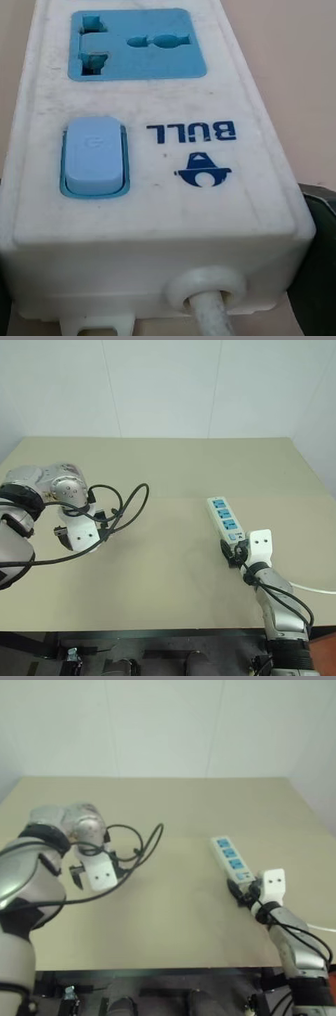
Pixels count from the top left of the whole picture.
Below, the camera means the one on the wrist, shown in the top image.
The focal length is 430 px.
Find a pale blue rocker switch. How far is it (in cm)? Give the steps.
Pixel: (93, 155)
Edges: (64, 156), (124, 156)
Apparent size = 124 - 64 = 60 px
Actual size ≈ 1.1 cm
Distance = focal length * actual size / apparent size = 430 * 1.1 / 60 = 7.9 cm
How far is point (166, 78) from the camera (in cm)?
9.6
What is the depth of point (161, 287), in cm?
7.9
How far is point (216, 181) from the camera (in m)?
0.08
